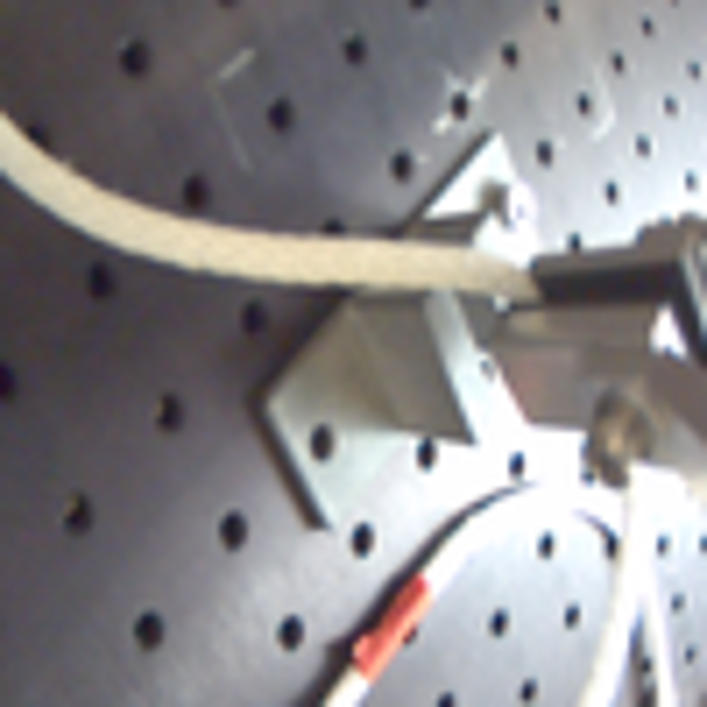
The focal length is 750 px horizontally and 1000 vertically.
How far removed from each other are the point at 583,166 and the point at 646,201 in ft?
0.123

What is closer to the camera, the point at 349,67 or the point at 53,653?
the point at 53,653

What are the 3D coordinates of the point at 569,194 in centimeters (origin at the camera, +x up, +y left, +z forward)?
(3.6, -6.5, 21.7)

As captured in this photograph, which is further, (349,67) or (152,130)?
(349,67)

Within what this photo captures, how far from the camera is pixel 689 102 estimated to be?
26.0 centimetres

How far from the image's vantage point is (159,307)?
14.6 centimetres

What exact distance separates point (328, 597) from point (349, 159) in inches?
3.04

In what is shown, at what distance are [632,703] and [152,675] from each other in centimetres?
18.5

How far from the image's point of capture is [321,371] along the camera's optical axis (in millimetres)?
164

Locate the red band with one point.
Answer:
(385, 625)

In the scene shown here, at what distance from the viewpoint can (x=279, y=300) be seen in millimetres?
161

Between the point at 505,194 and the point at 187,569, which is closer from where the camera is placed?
the point at 187,569

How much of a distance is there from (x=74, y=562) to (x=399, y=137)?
4.14 inches

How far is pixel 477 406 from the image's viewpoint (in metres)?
0.158

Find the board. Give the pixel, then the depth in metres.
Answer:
(123, 413), 0.142 metres

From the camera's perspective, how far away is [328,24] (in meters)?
0.166

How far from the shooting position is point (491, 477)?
20.1 centimetres

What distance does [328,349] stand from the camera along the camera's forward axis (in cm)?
16.5

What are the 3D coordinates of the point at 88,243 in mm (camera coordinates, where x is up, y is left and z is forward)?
(16, 51, 137)

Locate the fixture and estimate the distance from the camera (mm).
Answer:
(371, 413), 172 mm
